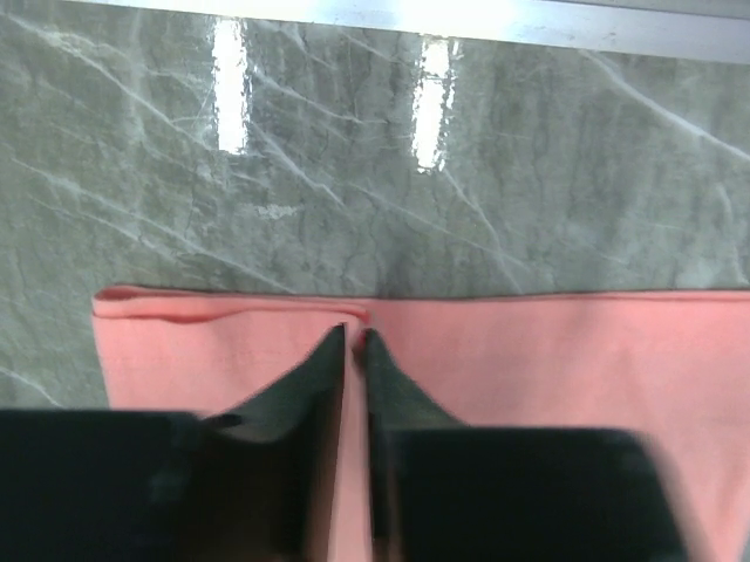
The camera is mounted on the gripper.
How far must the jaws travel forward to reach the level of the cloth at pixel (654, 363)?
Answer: Close to 0.8 inches.
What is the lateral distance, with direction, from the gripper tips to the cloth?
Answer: About 5.1 inches right, I think.
